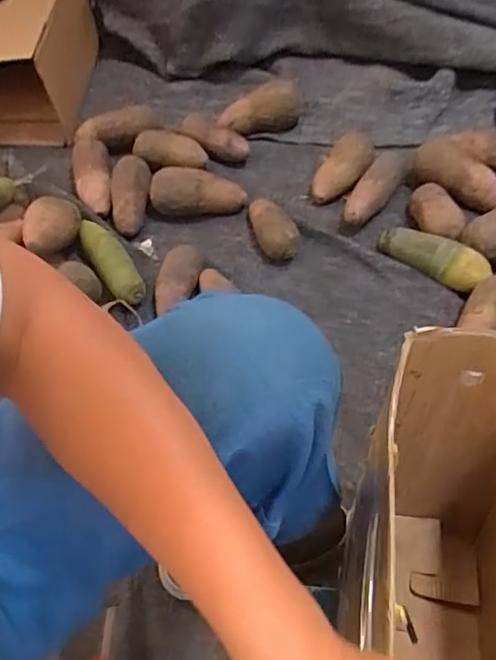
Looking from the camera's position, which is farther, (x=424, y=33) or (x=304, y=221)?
(x=424, y=33)

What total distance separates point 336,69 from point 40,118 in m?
0.628

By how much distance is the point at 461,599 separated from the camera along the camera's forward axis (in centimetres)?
54.0

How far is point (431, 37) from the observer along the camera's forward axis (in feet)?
4.053

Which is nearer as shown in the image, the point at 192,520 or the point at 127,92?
the point at 192,520

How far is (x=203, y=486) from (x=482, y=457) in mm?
403

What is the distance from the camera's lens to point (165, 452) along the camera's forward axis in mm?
254

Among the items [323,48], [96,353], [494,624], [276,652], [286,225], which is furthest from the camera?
[323,48]

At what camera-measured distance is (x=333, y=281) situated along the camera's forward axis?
963 mm

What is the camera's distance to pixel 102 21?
51.39 inches

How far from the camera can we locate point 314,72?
4.349ft

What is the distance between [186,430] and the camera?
0.266 metres

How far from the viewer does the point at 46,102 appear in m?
1.171

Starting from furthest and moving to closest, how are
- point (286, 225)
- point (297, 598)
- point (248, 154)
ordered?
point (248, 154)
point (286, 225)
point (297, 598)

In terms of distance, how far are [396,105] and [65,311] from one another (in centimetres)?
108.5

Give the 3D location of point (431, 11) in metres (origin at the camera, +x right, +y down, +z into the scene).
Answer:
(0.348, -0.596, 1.261)

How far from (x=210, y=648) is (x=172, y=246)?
2.122 ft

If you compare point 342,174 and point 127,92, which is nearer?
point 342,174

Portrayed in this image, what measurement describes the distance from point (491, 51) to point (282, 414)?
119.0cm

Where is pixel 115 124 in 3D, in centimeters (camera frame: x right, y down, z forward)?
(-26.6, -38.4, 116.4)

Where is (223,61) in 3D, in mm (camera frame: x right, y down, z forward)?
(-59, -533, 1281)

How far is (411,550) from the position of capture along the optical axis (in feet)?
1.953

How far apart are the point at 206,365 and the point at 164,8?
1149 mm
